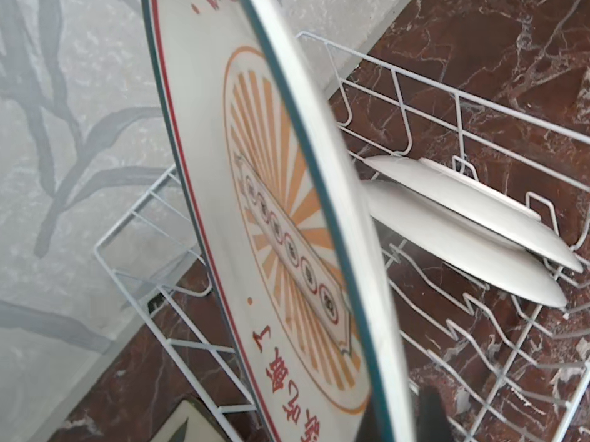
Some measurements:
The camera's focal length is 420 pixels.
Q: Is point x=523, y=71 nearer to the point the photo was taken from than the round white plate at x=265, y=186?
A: No
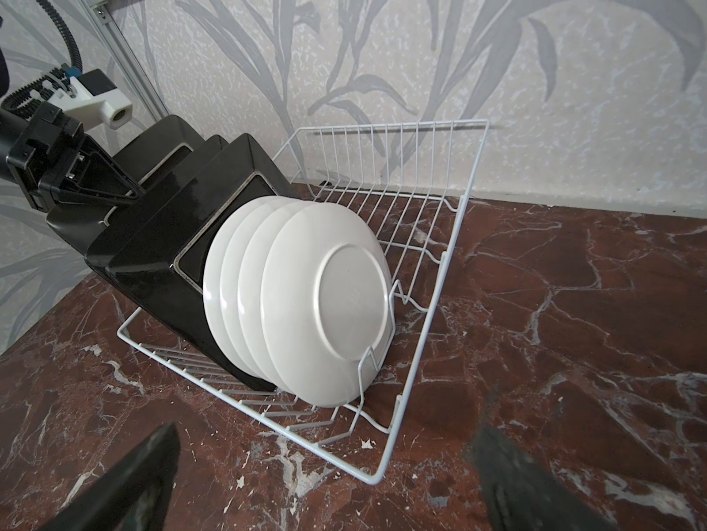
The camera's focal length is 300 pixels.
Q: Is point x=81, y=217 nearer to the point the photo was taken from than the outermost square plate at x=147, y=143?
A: Yes
